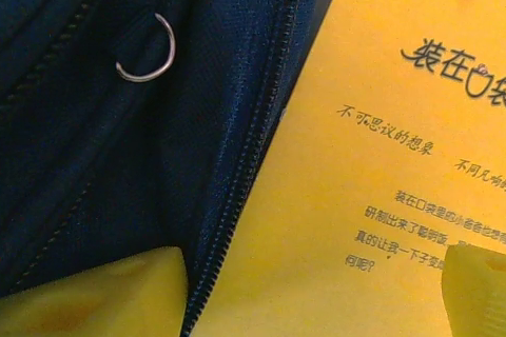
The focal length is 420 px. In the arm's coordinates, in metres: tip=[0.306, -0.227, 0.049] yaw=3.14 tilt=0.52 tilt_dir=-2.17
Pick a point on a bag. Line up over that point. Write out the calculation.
Bag: pixel (99, 166)
Spot straight below the gripper: (295, 244)
Offset right in the image ≈ -0.044 m
Offset up in the image ≈ 0.024 m
Image right, in the arm's axes = (cos(yaw), sin(yaw)) = (cos(3.14), sin(3.14)) = (-1.000, 0.002)
Image up, in the arm's axes = (-sin(yaw), cos(yaw)) = (-0.002, -1.000)
Move = offset right · image right + offset up · image up = -0.044 · (-1.000, 0.002) + 0.024 · (-0.002, -1.000) = (0.044, -0.024) m
Goal = tip + move = (0.306, -0.227) + (0.044, -0.024) = (0.350, -0.251) m
Length of the move = √(0.044² + (-0.024)²) = 0.050 m
Lined up already (within 0.02 m)? 0.050 ≥ 0.02, so no
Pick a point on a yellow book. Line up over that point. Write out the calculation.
Yellow book: pixel (465, 108)
Spot straight below the gripper: (295, 244)
Offset right in the image ≈ 0.052 m
Offset up in the image ≈ 0.034 m
Image right, in the arm's axes = (cos(yaw), sin(yaw)) = (cos(3.14), sin(3.14)) = (-1.000, 0.002)
Image up, in the arm's axes = (-sin(yaw), cos(yaw)) = (-0.002, -1.000)
Move = offset right · image right + offset up · image up = 0.052 · (-1.000, 0.002) + 0.034 · (-0.002, -1.000) = (-0.052, -0.034) m
Goal = tip + move = (0.306, -0.227) + (-0.052, -0.034) = (0.254, -0.261) m
Length of the move = √((-0.052)² + (-0.034)²) = 0.062 m
Lined up already (within 0.02 m)? 0.062 ≥ 0.02, so no
